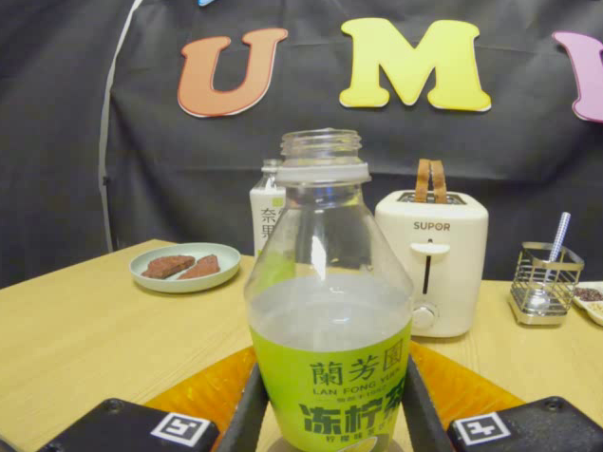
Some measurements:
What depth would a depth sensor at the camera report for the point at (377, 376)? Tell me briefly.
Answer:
98 millimeters, roughly.
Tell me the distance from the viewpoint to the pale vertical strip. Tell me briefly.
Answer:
Depth: 806 millimeters.
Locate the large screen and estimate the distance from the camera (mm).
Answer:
I don't see a large screen.
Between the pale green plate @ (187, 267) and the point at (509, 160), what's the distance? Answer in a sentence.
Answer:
My estimate is 678 millimeters.
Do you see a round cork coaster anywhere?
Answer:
Nope
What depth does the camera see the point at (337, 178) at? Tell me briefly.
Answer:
Maybe 104 millimeters.
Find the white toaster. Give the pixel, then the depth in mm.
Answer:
(434, 262), 294 millimeters
